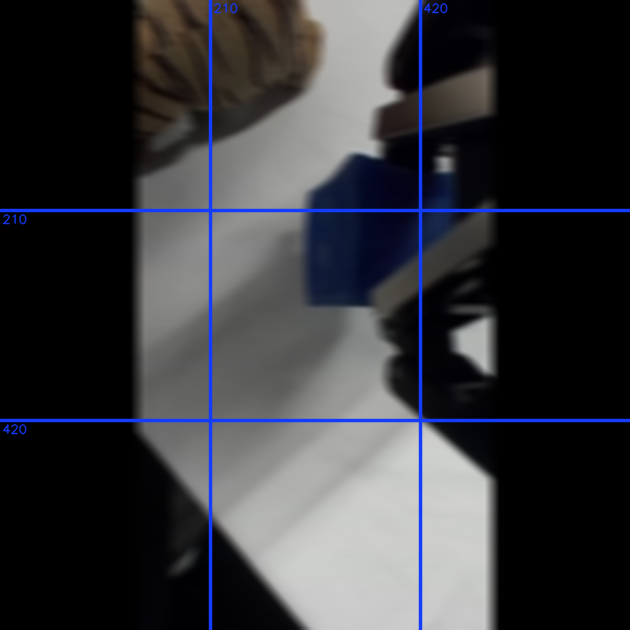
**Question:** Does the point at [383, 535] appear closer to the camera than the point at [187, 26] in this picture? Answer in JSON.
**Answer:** {"estimate": false}

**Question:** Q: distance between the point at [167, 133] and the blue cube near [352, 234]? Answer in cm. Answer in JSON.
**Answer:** {"estimate_cm": 13.1}

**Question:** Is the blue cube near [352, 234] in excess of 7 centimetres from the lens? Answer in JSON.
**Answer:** {"estimate": true}

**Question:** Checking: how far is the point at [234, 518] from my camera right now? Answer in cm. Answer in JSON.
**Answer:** {"estimate_cm": 20.6}

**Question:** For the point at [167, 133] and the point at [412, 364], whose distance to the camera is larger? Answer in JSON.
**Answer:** {"estimate": "point at [167, 133]"}

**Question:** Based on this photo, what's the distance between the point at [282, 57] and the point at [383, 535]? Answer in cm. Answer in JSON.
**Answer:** {"estimate_cm": 29.2}

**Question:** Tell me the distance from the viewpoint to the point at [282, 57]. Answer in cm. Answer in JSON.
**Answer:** {"estimate_cm": 17.3}

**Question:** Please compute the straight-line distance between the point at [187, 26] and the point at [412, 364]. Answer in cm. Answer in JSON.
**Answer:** {"estimate_cm": 17.3}

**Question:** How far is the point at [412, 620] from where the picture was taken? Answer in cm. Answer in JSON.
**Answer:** {"estimate_cm": 23.3}

